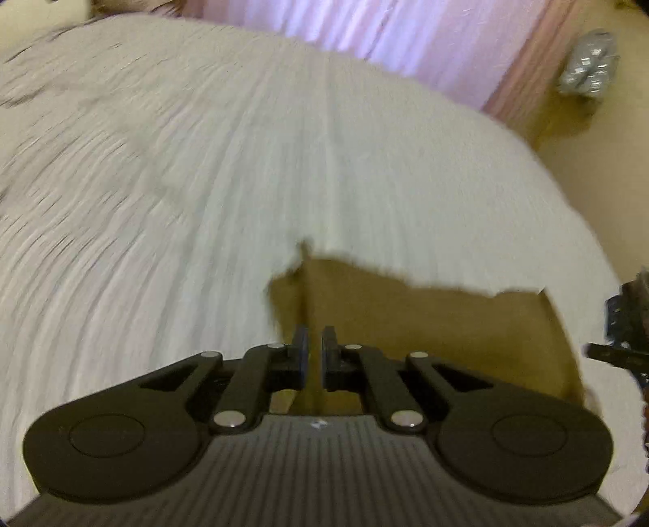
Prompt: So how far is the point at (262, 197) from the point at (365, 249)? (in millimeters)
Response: 119 millimeters

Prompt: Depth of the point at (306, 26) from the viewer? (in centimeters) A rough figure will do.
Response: 125 centimeters

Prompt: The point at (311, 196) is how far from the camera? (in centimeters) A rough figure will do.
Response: 34 centimeters

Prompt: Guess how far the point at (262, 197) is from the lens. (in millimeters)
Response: 309 millimeters

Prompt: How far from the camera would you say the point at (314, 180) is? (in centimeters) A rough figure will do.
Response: 36 centimeters

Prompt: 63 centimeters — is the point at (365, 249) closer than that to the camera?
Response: yes

